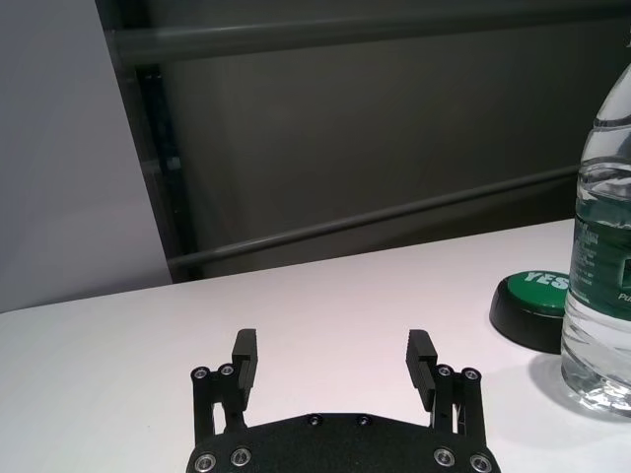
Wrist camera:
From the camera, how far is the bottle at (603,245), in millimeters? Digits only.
202
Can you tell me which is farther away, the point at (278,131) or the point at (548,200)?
point at (548,200)
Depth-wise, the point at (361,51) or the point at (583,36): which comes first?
point at (361,51)
